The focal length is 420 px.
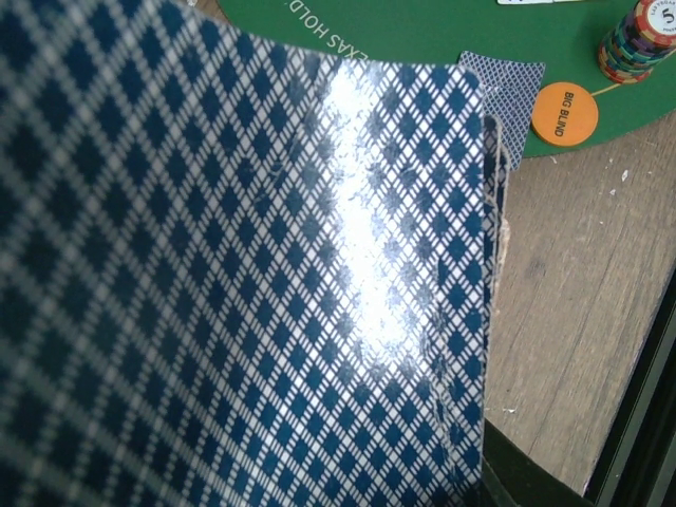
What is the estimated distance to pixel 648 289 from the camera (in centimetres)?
29.0

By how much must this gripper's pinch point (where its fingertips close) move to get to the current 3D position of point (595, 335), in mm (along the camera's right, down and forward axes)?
(177, 20, 193)

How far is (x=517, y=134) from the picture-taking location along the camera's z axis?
0.290 metres

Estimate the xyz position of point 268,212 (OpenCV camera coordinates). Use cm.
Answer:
(-0.9, -0.6, 5.2)

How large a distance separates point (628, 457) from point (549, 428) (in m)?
0.057

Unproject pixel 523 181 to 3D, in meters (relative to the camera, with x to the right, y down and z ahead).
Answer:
(0.132, -0.056, 0.301)

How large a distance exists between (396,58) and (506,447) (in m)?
0.307

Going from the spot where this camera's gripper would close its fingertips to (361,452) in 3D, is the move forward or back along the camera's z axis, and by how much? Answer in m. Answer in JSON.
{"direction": "back", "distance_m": 0.042}

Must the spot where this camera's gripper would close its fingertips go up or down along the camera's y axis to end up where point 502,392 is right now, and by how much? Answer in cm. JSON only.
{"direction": "down", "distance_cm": 5.9}

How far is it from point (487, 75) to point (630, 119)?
0.358ft

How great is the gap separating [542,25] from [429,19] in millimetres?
85

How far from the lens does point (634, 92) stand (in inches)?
11.89

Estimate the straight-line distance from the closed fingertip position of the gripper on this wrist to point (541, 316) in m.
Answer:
0.240

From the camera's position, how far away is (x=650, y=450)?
0.280 m

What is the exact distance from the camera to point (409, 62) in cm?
31.1

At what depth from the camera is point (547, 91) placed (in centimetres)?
30.1

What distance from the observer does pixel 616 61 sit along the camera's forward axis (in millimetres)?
291

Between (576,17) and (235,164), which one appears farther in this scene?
(576,17)

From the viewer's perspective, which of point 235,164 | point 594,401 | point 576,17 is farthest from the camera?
point 576,17

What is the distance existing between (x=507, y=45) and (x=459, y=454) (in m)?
0.333

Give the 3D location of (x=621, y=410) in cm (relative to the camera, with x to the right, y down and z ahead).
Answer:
(19.3, 10.6, 28.3)

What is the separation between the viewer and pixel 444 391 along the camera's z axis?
0.175ft

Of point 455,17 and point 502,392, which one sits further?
point 455,17

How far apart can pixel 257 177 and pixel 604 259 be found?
31.3cm

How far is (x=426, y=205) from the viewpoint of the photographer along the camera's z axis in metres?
0.053

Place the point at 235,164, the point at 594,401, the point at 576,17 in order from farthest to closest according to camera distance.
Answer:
the point at 576,17
the point at 594,401
the point at 235,164

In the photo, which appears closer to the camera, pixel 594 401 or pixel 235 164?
pixel 235 164
